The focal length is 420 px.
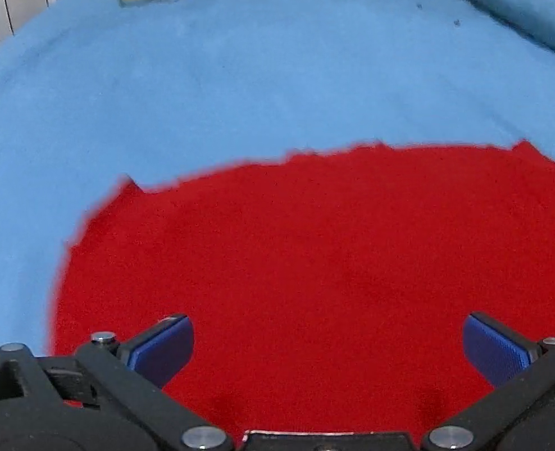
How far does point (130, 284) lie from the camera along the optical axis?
27.8cm

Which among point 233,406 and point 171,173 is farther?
point 171,173

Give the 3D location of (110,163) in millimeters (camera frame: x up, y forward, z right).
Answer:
(61, 393, -169)

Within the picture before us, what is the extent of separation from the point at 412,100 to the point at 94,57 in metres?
0.522

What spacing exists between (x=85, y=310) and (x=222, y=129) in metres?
0.236

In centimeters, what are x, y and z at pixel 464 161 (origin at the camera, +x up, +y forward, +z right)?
(6.0, 35.9, 17.3)

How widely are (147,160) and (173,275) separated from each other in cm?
15.4

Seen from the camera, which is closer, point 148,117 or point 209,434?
point 209,434

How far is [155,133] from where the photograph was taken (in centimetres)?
42.4

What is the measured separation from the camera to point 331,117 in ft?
1.419

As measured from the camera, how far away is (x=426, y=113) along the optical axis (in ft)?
1.424

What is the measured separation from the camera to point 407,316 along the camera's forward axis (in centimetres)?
24.9

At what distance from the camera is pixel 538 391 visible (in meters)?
0.066

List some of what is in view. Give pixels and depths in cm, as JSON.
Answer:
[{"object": "blue bed sheet", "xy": [219, 79], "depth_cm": 51.3}, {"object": "red garment", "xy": [349, 258], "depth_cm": 28.7}]

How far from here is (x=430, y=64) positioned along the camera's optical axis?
21.11 inches

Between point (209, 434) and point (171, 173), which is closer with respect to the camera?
point (209, 434)

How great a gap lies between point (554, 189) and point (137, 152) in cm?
39.9

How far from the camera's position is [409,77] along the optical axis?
0.502 metres
